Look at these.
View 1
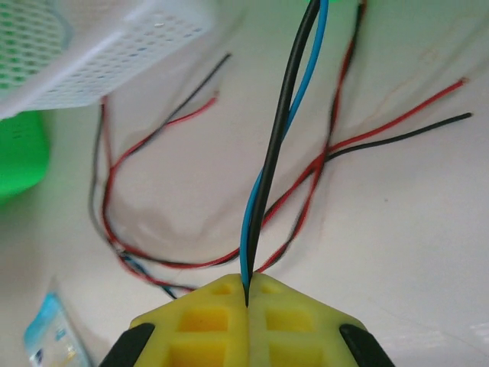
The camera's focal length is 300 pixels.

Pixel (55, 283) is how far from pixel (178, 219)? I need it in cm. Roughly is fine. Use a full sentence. The Euclidean distance from pixel (178, 219) to pixel (55, 283) measures 22 cm.
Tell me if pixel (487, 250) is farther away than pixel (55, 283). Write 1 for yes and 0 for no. 0
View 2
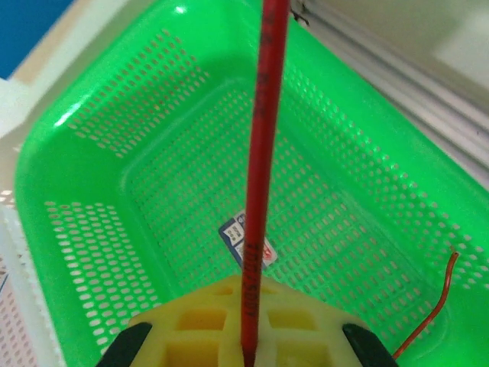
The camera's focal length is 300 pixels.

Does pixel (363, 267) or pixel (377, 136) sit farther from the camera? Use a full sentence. Between pixel (363, 267) and pixel (377, 136), the one lying at greater depth is pixel (363, 267).
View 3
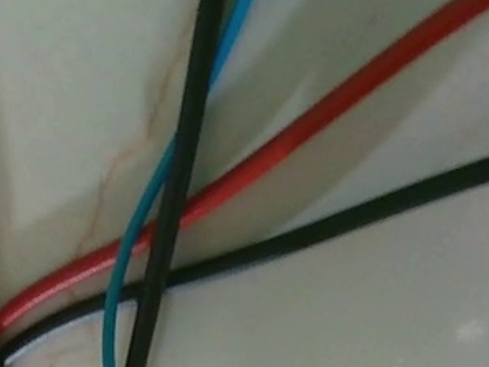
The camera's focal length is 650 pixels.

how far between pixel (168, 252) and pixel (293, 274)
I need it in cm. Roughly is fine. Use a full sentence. The Euclidean distance from pixel (168, 252) to pixel (293, 274) measures 2 cm.
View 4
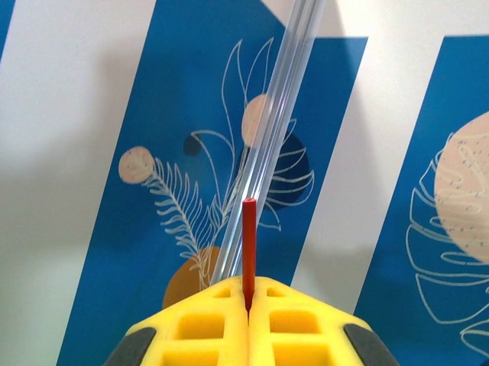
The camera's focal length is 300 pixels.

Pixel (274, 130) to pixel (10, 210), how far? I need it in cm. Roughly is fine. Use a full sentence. Pixel (10, 210) lies at a distance from pixel (274, 130) of about 41 cm.
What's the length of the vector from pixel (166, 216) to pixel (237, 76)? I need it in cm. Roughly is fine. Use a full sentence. A string stretched from pixel (166, 216) to pixel (237, 76) would measure 25 cm.
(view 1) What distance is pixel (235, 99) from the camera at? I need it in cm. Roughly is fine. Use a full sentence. Along the camera's viewing axis, pixel (235, 99) is 26 cm out.
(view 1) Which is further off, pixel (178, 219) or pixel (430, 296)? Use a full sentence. Of the pair pixel (178, 219) and pixel (430, 296), the one farther out is pixel (178, 219).
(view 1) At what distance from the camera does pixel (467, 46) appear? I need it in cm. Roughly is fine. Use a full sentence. In camera coordinates, pixel (467, 46) has a depth of 19 cm.
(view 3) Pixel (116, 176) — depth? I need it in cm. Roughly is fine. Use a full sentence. The camera is separated from pixel (116, 176) by 9 cm.
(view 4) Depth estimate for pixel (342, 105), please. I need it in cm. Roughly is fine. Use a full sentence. The camera sees pixel (342, 105) at a depth of 51 cm.
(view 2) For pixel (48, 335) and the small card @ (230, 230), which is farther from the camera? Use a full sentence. Depth comparison of pixel (48, 335) and the small card @ (230, 230): the farther is the small card @ (230, 230).
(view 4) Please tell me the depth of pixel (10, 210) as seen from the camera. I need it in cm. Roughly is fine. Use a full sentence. The camera sees pixel (10, 210) at a depth of 30 cm.
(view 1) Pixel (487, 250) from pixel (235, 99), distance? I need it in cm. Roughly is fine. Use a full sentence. As the crow flies, pixel (487, 250) to pixel (235, 99) is 21 cm.
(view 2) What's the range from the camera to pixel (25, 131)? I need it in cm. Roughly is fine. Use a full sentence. From the look of it, pixel (25, 131) is 29 cm from the camera.
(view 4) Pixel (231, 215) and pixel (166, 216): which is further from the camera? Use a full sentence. Between pixel (231, 215) and pixel (166, 216), the one lying at greater depth is pixel (231, 215).
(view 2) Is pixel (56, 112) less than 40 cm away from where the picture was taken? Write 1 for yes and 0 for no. 1
